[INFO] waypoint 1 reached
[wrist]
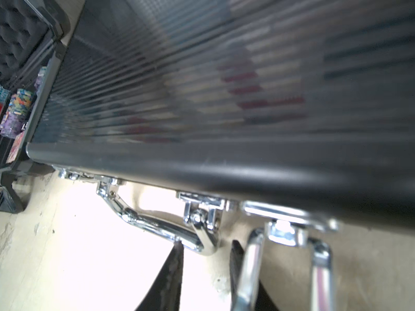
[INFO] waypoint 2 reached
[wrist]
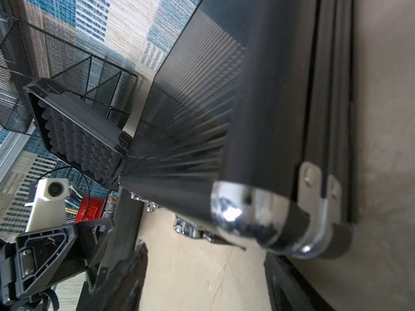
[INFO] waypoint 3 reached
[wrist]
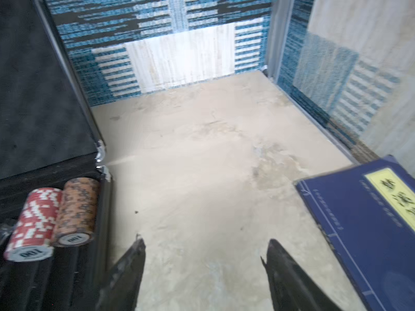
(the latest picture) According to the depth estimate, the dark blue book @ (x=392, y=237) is 19.4 cm from the camera.
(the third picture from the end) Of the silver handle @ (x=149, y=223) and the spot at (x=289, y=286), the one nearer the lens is the spot at (x=289, y=286).
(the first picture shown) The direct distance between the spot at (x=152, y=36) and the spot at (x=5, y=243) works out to 43.2 cm.
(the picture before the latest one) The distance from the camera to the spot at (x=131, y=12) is 36.8 cm.
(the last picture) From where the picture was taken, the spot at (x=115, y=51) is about 38.6 cm away.
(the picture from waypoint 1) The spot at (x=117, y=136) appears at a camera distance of 10.4 cm.
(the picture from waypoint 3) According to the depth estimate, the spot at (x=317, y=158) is 28.7 cm from the camera.
